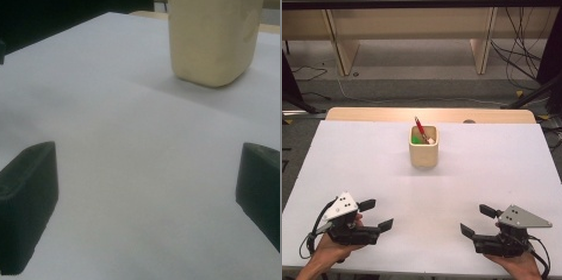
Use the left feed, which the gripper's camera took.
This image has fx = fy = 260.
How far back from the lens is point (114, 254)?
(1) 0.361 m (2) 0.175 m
2
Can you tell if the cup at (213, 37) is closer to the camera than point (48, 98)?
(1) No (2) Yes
2
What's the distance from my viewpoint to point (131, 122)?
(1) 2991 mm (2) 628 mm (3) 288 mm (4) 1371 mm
3
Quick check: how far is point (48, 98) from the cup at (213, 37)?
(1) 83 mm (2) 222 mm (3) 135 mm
2
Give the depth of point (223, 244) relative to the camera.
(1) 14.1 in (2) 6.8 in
2
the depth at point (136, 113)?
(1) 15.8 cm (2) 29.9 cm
2
